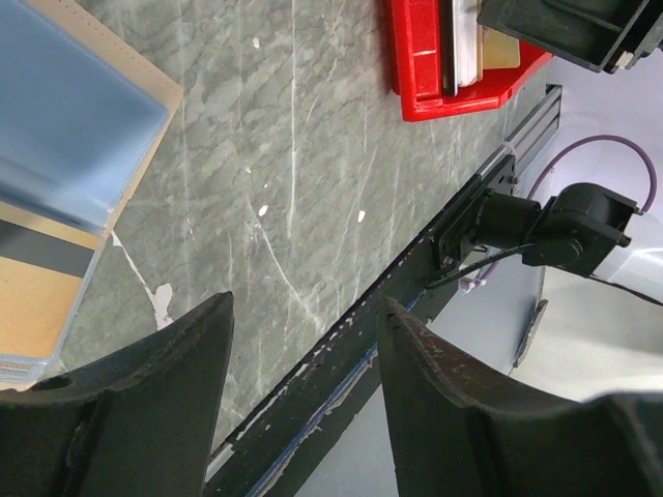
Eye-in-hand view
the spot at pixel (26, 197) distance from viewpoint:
16.8 centimetres
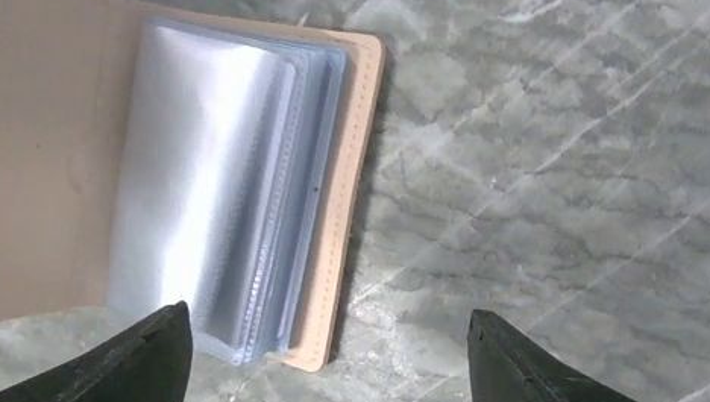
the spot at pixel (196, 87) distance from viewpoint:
19.4 centimetres
